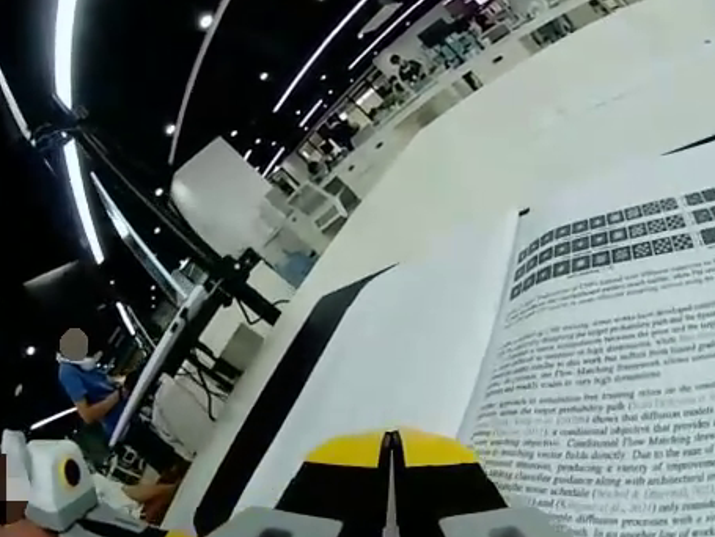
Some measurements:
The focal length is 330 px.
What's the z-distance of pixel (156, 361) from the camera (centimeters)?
37.5
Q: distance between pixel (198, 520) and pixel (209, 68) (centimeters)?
426.7
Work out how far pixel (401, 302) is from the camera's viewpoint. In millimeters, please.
246
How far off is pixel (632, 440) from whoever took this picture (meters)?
0.060
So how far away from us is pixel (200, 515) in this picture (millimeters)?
246
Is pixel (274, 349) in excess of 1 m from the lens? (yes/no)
no
